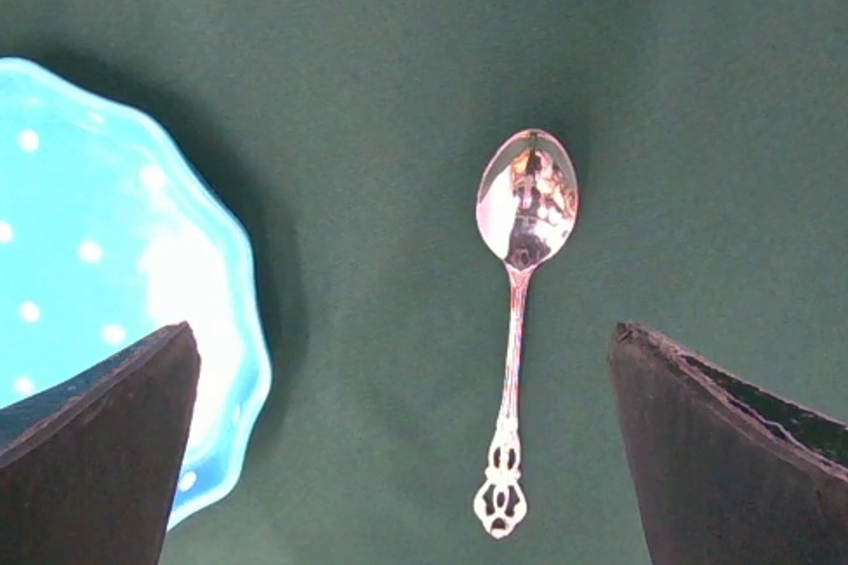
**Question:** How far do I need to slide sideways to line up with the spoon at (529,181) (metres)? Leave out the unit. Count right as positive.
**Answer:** +0.040

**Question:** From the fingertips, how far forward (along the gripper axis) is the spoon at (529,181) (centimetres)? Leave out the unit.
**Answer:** 9.0

